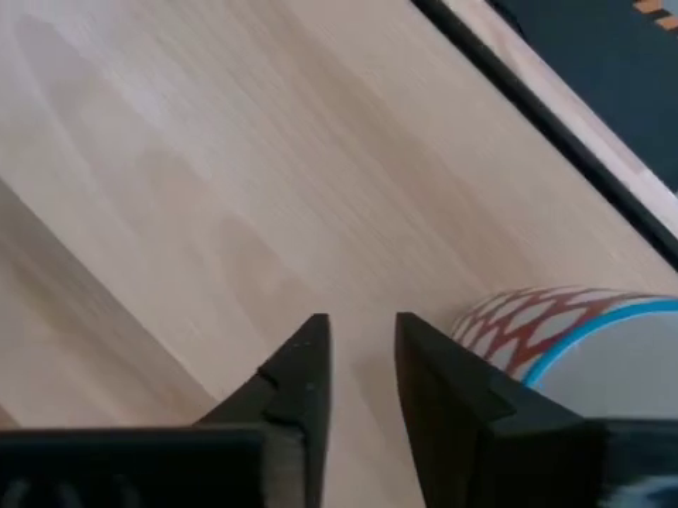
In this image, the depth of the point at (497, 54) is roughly 9.5 inches.
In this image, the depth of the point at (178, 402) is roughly 10.3 inches.
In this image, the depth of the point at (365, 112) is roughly 8.3 inches.
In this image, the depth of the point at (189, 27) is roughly 8.3 inches.
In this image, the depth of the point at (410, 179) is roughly 8.4 inches.
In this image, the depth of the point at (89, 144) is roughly 8.4 inches.
